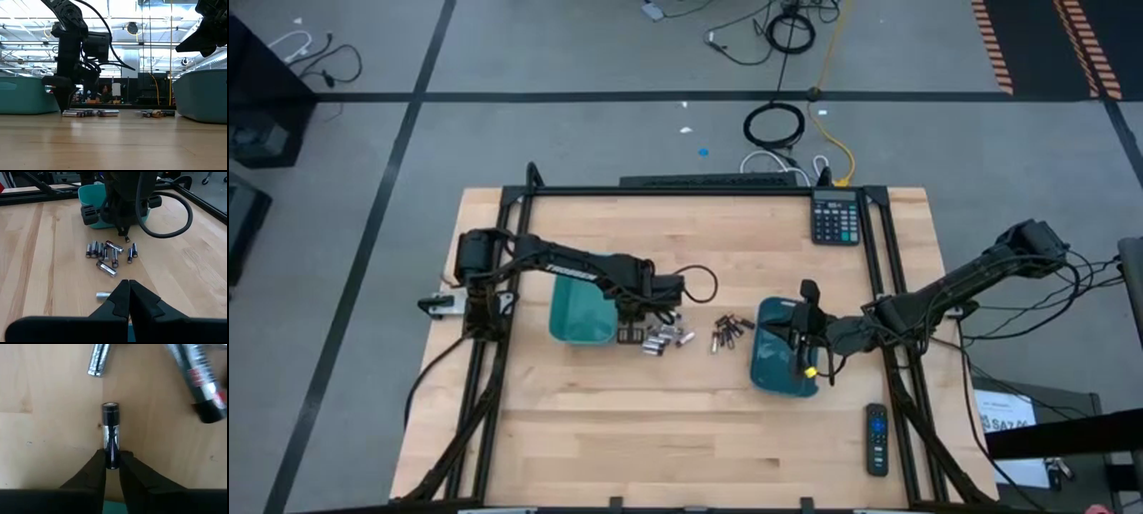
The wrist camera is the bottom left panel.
The distance between the camera and the point at (61,406) comes out to 8.6cm.
The distance between the camera and the thin dark battery at (110,433) comes out to 8.7cm.
The distance between the camera and the point at (188,469) comes out to 9.7cm.
The distance between the camera and the point at (194,471) comes out to 9.7cm.
